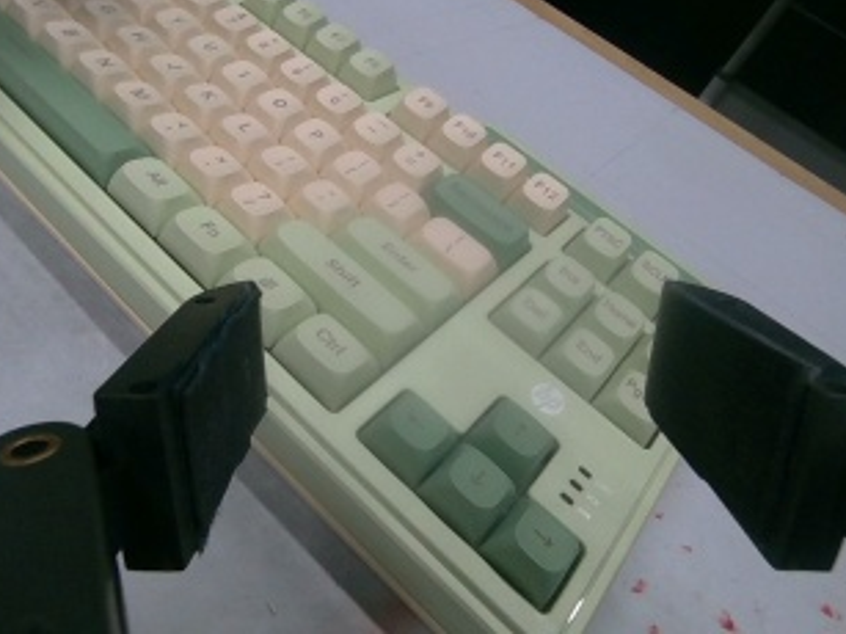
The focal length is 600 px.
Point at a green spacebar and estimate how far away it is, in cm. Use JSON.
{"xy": [84, 128], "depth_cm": 17.3}
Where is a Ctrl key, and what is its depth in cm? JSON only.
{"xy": [318, 351], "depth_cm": 14.7}
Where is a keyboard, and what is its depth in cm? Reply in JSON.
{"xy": [219, 141], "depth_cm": 19.1}
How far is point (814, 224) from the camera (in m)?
0.354
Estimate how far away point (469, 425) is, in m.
0.154
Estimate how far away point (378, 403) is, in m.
0.151
